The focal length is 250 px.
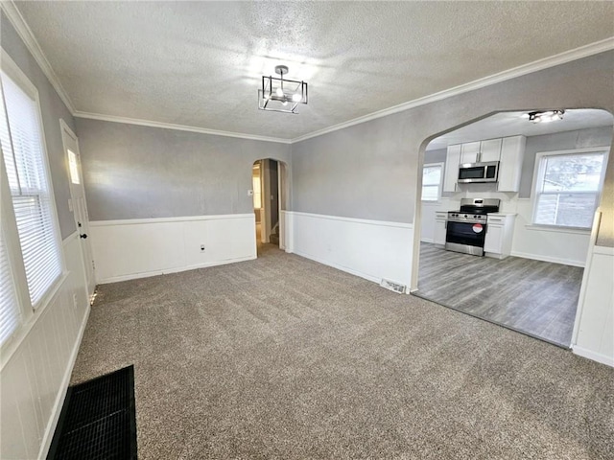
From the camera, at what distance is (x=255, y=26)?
5.71ft

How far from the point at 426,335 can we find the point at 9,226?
124 inches

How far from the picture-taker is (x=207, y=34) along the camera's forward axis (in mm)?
1832

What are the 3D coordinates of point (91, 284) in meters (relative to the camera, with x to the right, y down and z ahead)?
(-3.01, 0.76, 3.54)

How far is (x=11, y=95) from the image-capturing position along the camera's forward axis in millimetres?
1523

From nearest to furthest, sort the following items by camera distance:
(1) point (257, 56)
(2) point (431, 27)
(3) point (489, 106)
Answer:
(2) point (431, 27) → (1) point (257, 56) → (3) point (489, 106)

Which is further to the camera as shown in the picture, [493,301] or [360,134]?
[360,134]

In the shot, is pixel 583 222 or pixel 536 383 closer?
pixel 536 383

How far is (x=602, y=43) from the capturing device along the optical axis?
74.7 inches

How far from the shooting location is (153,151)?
415 centimetres

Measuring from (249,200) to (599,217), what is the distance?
4.73 m

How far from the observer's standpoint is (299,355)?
2.23 meters

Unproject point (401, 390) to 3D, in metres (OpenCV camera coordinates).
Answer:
(0.68, 1.16, 1.83)

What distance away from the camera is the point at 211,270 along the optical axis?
458 centimetres

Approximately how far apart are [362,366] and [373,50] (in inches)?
101

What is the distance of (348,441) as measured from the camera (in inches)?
57.6

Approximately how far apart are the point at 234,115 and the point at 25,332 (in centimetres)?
328

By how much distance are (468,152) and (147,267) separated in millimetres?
6937

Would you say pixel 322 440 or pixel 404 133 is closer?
pixel 322 440

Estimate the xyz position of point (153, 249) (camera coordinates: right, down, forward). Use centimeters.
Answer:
(-259, 33, 429)

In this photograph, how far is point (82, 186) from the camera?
359cm

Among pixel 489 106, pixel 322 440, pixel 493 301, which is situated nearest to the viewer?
pixel 322 440

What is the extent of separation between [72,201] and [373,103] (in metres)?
3.75
